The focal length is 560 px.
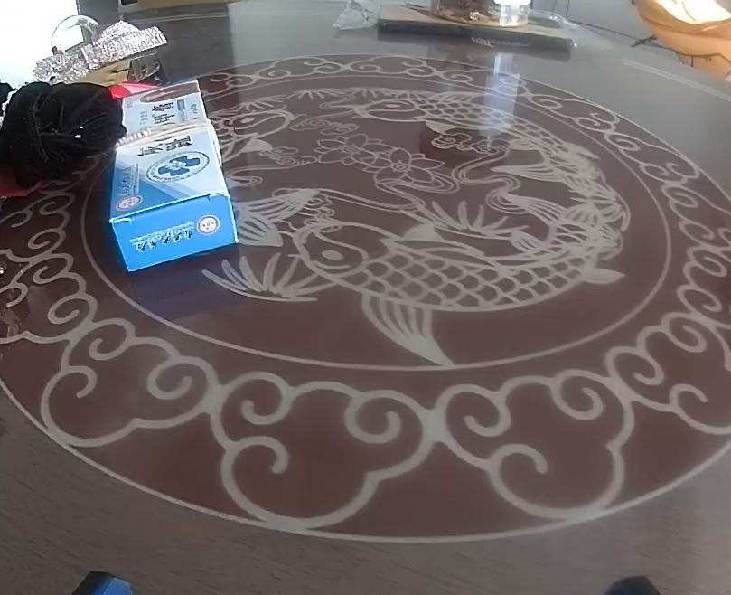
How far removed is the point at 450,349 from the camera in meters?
0.157

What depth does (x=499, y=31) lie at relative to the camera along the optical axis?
1.340ft

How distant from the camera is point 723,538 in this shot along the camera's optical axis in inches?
4.36

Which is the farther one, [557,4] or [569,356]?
[557,4]

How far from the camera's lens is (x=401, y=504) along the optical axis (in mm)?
121

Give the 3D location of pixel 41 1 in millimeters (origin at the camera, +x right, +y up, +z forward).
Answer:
(-242, 245, 335)

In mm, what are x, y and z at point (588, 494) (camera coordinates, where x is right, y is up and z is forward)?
(55, -46, 122)

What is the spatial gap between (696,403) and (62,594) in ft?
0.588

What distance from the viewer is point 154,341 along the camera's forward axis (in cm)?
16.0

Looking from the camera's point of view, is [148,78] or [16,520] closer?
[16,520]

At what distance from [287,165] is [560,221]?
11.6 cm

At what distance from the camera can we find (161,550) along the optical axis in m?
0.111

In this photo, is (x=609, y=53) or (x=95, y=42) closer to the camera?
(x=95, y=42)

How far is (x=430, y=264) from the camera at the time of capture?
186 millimetres

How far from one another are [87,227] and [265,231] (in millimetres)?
79

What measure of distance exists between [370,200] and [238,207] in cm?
5.1

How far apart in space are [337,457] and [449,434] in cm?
2.9

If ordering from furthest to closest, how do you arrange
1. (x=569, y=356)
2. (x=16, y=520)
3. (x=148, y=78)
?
(x=148, y=78) → (x=569, y=356) → (x=16, y=520)

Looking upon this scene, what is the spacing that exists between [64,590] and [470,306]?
0.454 feet

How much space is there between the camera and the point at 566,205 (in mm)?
220

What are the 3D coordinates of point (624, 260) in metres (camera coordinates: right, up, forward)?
(0.096, 0.017, 0.193)

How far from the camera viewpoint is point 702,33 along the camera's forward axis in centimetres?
141.2

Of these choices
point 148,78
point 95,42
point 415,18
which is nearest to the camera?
point 95,42
